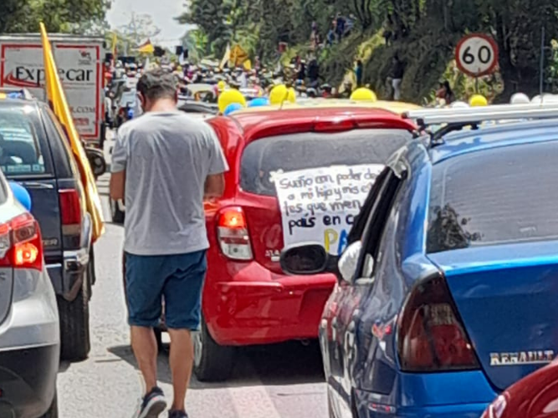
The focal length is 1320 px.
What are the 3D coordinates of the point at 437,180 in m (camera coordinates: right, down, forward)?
(0.56, -0.10, 4.67)

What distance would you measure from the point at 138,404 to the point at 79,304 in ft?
6.55

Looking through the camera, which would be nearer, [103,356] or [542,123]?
[542,123]

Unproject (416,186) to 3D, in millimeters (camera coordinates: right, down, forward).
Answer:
(488, -82, 4694)

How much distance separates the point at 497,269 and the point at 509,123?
52.5 inches

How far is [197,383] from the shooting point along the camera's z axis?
8.25 m

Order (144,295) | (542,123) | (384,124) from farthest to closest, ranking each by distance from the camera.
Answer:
(384,124) > (144,295) > (542,123)

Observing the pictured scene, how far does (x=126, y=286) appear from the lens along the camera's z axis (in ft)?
22.3

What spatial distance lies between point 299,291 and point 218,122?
1719 millimetres

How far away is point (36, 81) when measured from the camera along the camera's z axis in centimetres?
2749

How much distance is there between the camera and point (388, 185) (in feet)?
17.5

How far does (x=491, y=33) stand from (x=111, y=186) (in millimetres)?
27606

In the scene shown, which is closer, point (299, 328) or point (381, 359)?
point (381, 359)

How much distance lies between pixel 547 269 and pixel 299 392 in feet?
13.5

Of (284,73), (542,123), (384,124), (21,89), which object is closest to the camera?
(542,123)

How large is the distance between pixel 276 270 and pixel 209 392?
2.85ft

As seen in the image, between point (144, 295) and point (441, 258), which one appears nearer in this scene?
point (441, 258)

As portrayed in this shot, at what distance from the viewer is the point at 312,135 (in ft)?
26.7

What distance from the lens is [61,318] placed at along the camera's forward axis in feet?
29.0

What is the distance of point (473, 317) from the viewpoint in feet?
13.3

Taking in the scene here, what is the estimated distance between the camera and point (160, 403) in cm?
657

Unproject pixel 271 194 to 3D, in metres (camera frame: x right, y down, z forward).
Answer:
(-0.05, -0.09, 7.94)

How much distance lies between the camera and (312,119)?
320 inches
